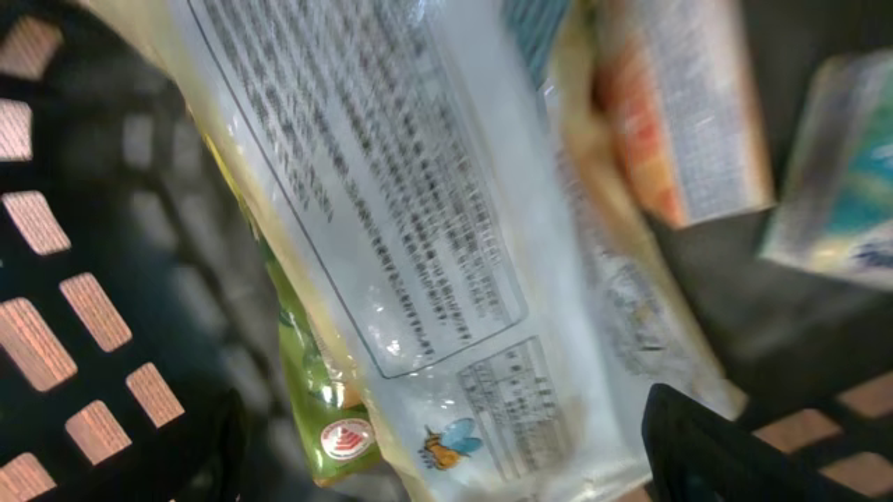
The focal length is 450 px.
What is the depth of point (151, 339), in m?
0.158
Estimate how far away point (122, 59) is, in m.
0.148
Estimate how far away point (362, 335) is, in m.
0.096
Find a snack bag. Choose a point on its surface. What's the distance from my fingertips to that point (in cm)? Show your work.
Where the fingertips would meet: at (443, 412), depth: about 9.5 cm
Snack bag: at (829, 237), depth: about 14.9 cm
Ahead = object depth - fingertip depth = 14.9 - 9.5 = 5.4 cm
Right of the fingertips: about 12.8 cm
Down from the fingertips: about -3.9 cm
Distance = sqrt(ahead^2 + right^2 + down^2) = sqrt(5.4^2 + 12.8^2 + (-3.9)^2) = 14.4 cm
